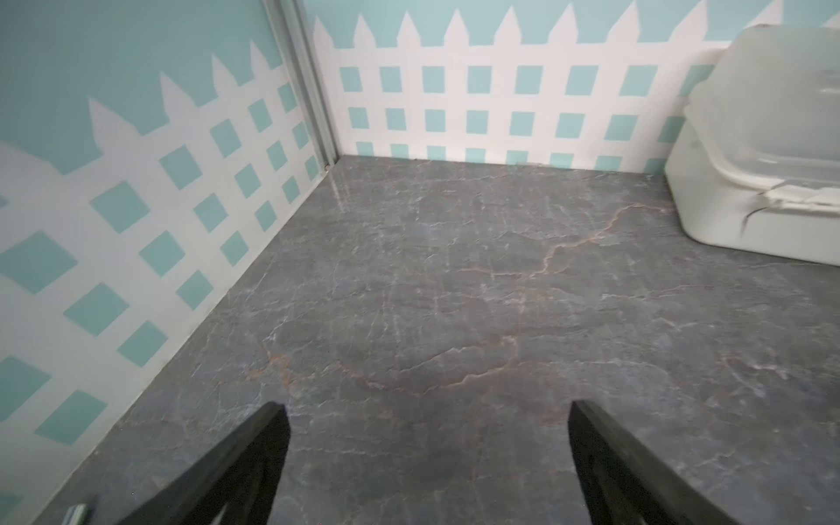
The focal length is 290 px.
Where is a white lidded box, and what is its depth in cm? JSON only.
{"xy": [750, 204], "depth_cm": 24.0}
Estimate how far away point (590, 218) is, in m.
0.315
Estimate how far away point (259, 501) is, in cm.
7.9
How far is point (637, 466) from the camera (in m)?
0.066
